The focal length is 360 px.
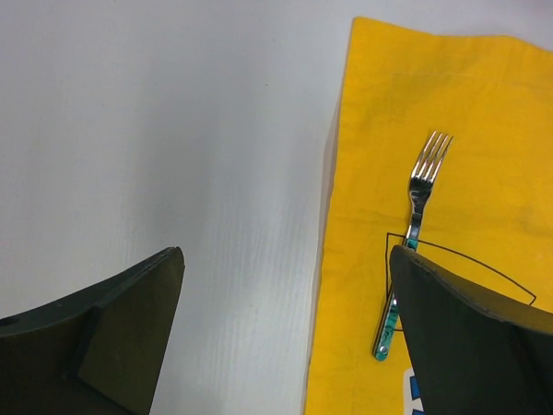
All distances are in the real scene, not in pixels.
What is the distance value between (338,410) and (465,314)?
0.947 ft

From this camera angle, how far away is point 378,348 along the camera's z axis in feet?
1.063

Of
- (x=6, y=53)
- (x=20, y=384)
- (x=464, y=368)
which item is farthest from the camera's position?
(x=6, y=53)

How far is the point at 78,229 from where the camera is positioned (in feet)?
0.987

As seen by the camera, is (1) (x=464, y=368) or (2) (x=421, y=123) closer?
(1) (x=464, y=368)

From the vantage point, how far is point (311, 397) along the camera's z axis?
0.322 metres

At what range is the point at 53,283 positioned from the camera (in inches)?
11.76

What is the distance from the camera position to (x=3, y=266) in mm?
294

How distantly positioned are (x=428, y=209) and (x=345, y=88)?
0.136 m

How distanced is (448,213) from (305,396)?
21.5 centimetres

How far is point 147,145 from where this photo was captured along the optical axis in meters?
0.307

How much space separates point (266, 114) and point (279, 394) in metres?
0.250

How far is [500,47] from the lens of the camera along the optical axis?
337 millimetres

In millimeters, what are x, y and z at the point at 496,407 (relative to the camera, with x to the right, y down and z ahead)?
(46, 42, 73)

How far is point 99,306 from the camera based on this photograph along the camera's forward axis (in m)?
0.087

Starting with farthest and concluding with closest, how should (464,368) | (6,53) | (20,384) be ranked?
(6,53) > (464,368) > (20,384)

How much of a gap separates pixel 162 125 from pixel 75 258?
133mm

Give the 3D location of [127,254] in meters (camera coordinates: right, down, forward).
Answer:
(-0.126, 0.040, 0.305)

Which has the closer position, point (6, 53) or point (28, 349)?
point (28, 349)

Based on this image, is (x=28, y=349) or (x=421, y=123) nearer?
(x=28, y=349)

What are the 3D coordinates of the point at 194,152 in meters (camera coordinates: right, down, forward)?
(-0.070, -0.047, 0.311)

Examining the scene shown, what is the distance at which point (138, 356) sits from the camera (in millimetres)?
107

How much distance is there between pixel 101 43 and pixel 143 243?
17.1cm
